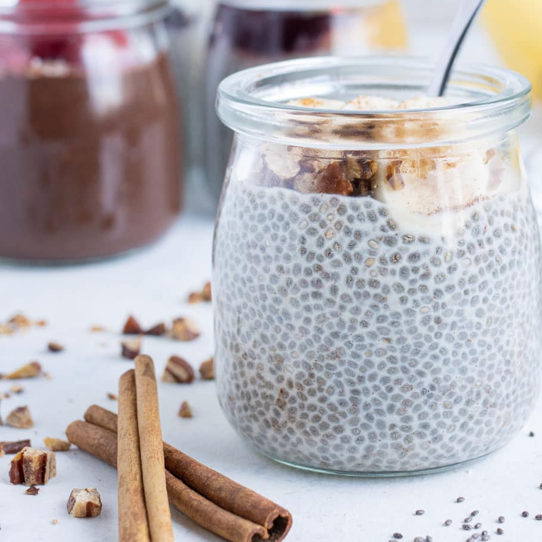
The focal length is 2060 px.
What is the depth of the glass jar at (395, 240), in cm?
42.7
